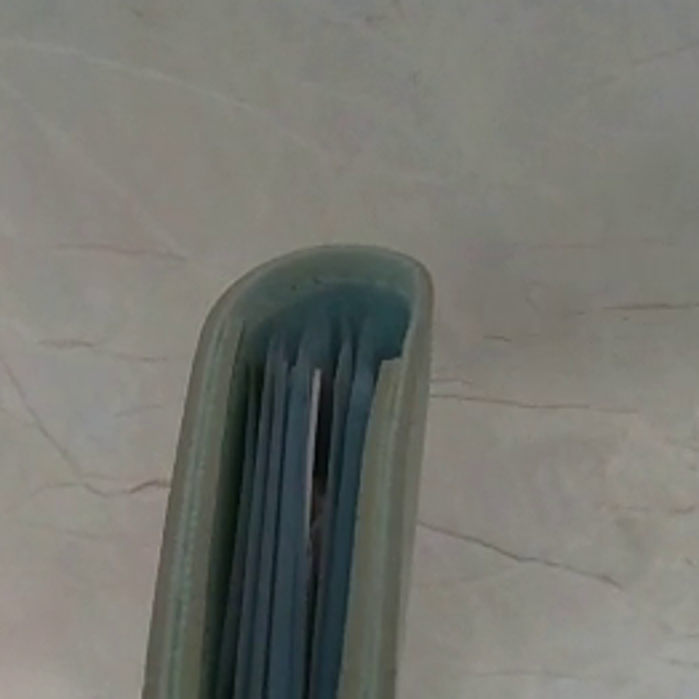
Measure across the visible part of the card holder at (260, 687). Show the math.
Actual size ≈ 1.8 cm
Opposite edges: (144, 679), (394, 698)
Size in the image = √((394 - 144)² + (698 - 679)²) = 251 px
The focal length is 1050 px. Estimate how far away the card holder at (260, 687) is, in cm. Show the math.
Distance from the camera = focal length × actual size / size in the image = 1050 × 1.8 / 251 = 7.5 cm
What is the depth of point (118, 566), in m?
0.193
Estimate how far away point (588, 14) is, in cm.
14.5
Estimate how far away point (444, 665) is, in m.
0.175
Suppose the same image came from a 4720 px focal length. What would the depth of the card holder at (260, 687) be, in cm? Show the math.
Distance from the camera = focal length × actual size / size in the image = 4720 × 1.8 / 251 = 33.8 cm
